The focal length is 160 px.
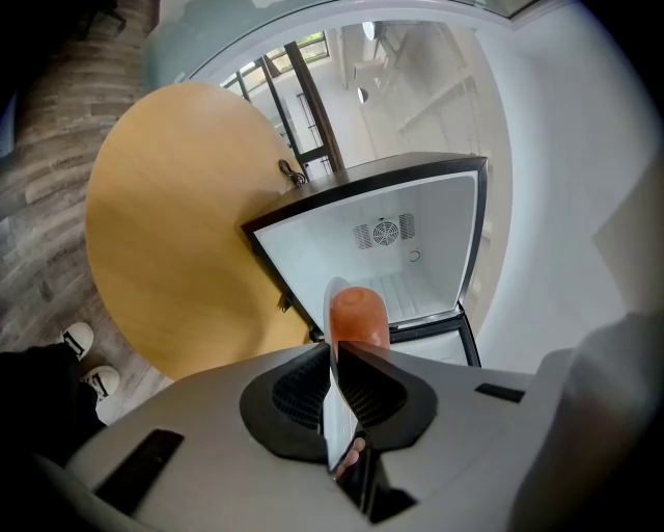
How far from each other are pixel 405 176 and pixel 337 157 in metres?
0.766

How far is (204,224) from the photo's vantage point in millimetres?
219

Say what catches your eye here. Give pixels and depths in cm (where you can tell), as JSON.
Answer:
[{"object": "sausage", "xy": [359, 317]}, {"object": "plate", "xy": [334, 400], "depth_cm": 33.8}]

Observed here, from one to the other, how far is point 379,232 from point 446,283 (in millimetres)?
256

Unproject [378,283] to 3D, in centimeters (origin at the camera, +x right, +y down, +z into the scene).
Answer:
(16.5, 6.8, 56.5)

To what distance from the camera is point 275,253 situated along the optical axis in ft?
1.051

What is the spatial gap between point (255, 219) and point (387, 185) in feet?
0.769

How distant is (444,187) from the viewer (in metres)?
0.274

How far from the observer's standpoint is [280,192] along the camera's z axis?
503 mm

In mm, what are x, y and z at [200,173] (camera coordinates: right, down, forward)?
(-245, -170, 212)

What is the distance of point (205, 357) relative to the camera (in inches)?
6.72

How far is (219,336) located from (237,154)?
16.36 inches

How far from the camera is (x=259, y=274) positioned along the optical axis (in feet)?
1.101

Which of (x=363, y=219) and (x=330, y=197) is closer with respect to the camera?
(x=330, y=197)

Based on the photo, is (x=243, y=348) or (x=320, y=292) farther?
(x=320, y=292)

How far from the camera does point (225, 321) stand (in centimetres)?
22.5

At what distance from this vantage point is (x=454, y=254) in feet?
1.052

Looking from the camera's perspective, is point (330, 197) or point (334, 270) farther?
point (334, 270)
